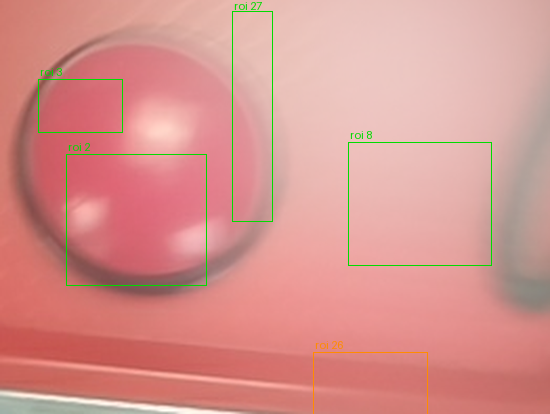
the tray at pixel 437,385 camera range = 24 centimetres
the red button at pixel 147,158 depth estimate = 20 centimetres
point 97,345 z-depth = 23 centimetres
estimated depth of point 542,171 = 26 centimetres
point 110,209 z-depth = 20 centimetres
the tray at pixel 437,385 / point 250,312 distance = 7 centimetres
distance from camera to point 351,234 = 25 centimetres
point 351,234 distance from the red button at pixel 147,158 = 8 centimetres
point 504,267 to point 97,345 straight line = 15 centimetres
